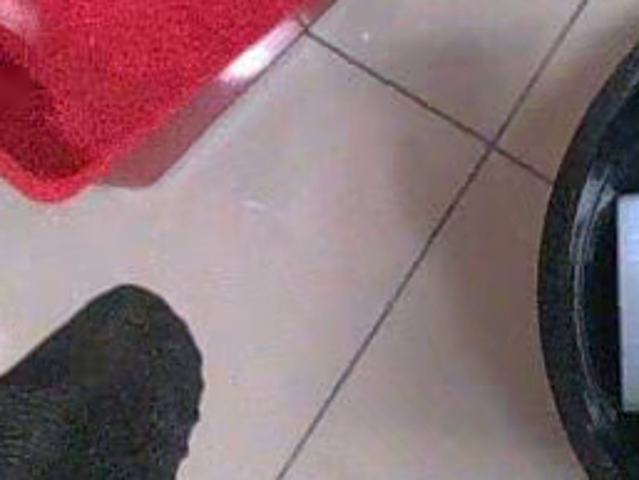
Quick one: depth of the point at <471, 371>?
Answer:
Approx. 60.7 cm
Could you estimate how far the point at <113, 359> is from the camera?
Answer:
Approx. 8.7 cm
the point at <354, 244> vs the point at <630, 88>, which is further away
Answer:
The point at <354, 244>
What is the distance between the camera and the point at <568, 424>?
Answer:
Approx. 39.9 cm
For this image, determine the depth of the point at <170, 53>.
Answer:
Approx. 68.5 cm
